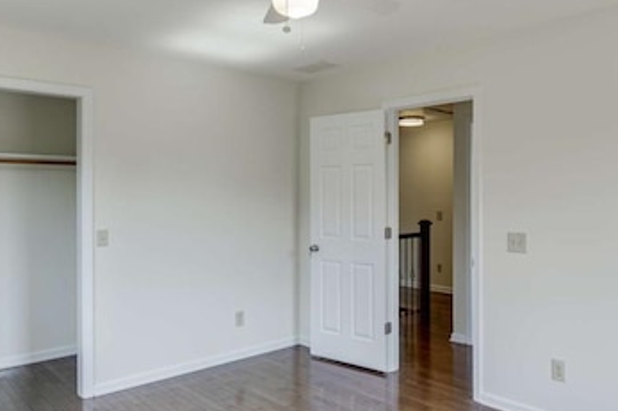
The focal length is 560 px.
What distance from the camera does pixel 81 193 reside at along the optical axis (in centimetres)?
405

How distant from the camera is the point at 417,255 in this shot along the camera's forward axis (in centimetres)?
807

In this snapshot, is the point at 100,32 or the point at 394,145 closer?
the point at 100,32

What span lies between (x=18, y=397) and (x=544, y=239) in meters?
3.73

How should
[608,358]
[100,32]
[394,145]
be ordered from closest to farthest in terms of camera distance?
[608,358], [100,32], [394,145]

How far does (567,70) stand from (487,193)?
0.92 metres

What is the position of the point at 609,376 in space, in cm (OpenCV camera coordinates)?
(172, 97, 309)

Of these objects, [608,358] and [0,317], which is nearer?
[608,358]

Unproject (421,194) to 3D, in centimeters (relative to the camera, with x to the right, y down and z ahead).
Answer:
(170, -16, 832)

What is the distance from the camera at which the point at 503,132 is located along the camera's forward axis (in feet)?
11.9

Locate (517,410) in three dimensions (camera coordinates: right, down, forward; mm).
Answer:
(1351, 1322, 3543)

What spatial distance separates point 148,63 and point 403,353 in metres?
3.25

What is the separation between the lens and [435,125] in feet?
26.4

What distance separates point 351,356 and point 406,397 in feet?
2.61

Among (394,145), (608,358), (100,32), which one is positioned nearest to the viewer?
(608,358)

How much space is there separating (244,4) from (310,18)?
1.47 feet

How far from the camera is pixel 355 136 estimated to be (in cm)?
461

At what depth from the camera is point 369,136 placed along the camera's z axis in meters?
4.50

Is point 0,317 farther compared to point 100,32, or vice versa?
point 0,317

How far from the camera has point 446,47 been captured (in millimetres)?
3935

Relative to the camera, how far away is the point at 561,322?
10.9 ft

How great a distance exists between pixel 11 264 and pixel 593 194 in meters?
4.46

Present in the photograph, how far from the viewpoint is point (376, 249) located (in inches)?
176
